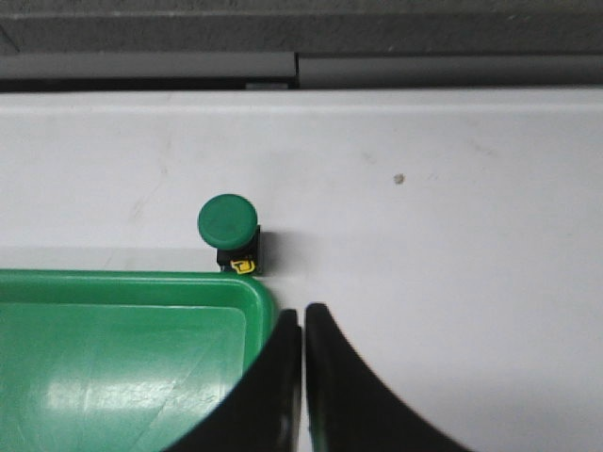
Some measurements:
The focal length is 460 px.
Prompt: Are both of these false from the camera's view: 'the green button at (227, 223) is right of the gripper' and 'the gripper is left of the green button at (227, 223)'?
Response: yes

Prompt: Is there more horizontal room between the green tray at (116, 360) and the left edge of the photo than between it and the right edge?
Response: no

